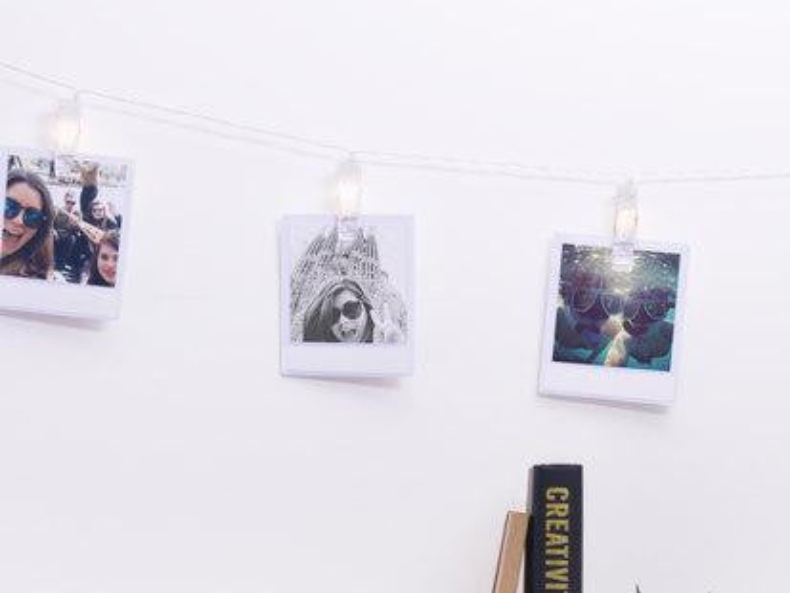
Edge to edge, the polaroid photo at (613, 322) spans 0.10 meters.
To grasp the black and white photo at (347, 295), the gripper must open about 0.09 meters.
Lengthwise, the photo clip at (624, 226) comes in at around 0.06 meters.
